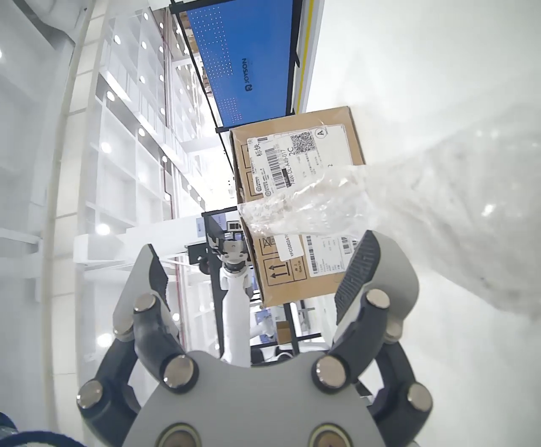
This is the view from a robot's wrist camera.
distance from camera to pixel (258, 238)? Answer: Estimated at 24.7 cm.
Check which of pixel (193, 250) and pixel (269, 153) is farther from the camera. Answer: It's pixel (193, 250).
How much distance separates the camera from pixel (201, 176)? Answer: Close to 612.5 cm.
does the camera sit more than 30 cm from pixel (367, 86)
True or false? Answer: false
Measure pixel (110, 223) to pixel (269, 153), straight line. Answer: Somewhere around 476.9 cm.
